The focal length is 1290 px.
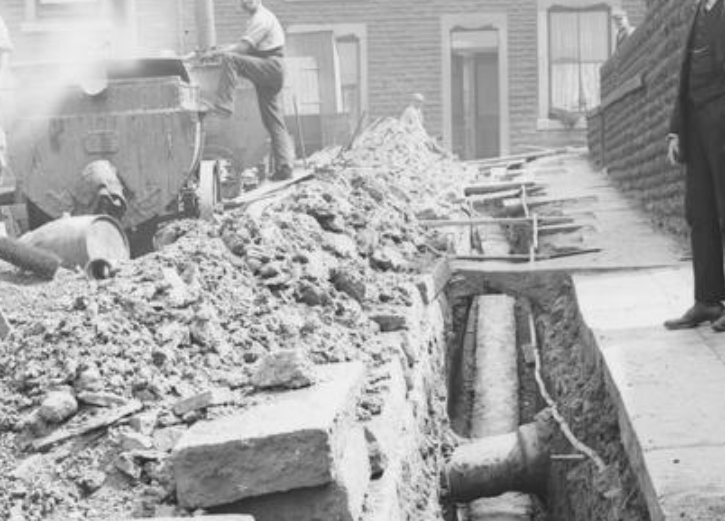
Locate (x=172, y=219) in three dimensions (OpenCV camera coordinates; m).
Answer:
(-1.69, -0.37, 11.39)

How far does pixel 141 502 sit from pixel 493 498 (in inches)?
106

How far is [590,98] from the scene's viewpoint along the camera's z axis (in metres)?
21.8

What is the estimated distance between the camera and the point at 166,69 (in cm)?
1160

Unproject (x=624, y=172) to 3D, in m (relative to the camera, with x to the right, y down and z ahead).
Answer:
(2.66, -0.90, 13.14)

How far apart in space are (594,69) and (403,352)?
16.5m

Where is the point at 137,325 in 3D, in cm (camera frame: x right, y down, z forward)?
(-96, 28, 552)

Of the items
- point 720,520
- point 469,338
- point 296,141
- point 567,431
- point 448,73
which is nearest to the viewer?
point 720,520

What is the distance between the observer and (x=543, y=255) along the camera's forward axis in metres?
10.1

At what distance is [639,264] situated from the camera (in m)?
9.05

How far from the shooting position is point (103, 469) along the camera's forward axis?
14.9 feet

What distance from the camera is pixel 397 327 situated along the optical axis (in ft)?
21.3

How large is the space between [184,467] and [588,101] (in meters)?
18.6

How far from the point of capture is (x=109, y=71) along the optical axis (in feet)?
37.7

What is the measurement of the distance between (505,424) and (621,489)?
2.53 meters

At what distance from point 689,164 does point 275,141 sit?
270 inches

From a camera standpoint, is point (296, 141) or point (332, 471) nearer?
point (332, 471)

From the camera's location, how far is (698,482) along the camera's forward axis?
4.29m

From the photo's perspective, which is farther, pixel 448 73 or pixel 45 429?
pixel 448 73

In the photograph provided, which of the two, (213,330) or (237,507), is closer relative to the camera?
(237,507)

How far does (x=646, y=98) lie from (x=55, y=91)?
5.20 metres

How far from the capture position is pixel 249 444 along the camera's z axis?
404 centimetres

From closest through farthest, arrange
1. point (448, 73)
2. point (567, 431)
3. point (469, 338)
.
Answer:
point (567, 431) → point (469, 338) → point (448, 73)
